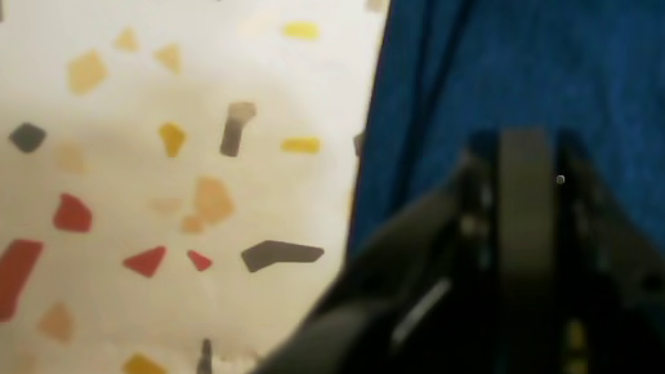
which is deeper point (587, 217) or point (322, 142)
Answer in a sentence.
Of point (587, 217) and point (322, 142), the more remote from the camera is point (322, 142).
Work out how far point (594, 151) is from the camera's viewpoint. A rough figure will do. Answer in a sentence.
By my estimate, point (594, 151) is 17 centimeters from the camera.
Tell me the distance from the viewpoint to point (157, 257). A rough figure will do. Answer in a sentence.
From the lens, point (157, 257) is about 19 centimeters away.
